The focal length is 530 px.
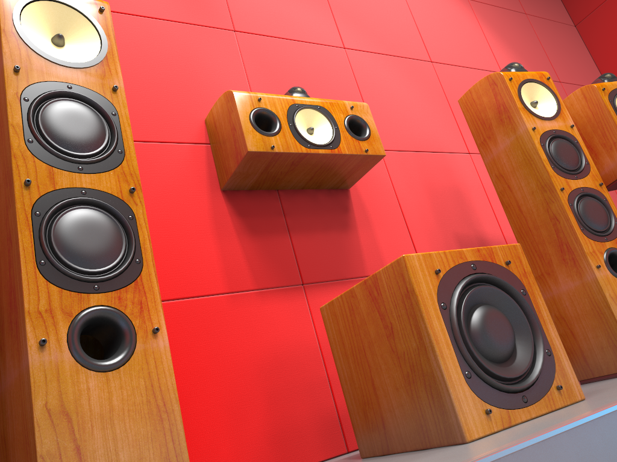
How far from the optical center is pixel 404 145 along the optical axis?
216 centimetres

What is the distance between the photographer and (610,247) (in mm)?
1571

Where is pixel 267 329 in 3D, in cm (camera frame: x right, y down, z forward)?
(-12, 28, 153)

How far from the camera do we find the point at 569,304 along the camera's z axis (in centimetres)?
161

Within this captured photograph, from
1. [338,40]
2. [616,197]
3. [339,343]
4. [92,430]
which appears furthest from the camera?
[616,197]

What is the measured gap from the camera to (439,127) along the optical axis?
232 centimetres

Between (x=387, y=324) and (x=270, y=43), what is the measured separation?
1343mm

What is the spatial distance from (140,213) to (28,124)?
222mm

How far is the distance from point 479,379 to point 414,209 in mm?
1084

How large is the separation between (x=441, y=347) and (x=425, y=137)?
4.60 ft

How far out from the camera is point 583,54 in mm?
3328

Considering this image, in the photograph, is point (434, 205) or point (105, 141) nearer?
point (105, 141)

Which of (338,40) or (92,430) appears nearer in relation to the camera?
(92,430)

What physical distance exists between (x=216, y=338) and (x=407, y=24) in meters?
1.83

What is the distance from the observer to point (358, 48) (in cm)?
228

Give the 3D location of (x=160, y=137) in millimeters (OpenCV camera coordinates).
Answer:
(-453, -287, 1635)

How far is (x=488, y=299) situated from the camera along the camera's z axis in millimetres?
1130

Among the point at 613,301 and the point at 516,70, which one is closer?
the point at 613,301

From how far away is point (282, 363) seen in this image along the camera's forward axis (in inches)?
59.4

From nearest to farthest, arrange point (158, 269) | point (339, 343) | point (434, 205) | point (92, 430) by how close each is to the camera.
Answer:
point (92, 430)
point (339, 343)
point (158, 269)
point (434, 205)

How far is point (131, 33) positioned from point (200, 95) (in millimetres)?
299

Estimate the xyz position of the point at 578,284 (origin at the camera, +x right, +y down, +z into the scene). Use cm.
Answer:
(79, 16, 157)

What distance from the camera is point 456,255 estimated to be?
1123 mm
